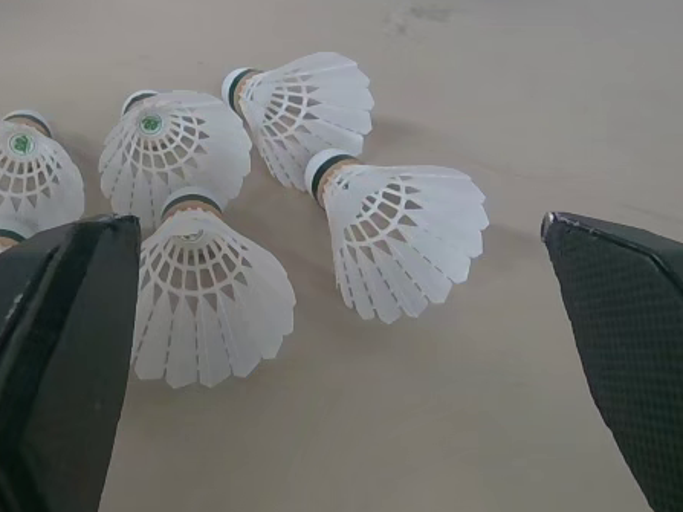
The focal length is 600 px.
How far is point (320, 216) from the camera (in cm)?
25.2
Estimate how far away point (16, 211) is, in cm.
23.3
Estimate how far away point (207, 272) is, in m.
0.222
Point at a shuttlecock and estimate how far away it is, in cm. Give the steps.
Pixel: (307, 106)
Endpoints: (253, 139), (360, 70)
Span in the image = sqrt((360 - 253)^2 + (139 - 70)^2) = 127 px
True span: about 5.8 cm
Depth = focal length * true span / span in the image = 600 * 5.8 / 127 = 27.4 cm
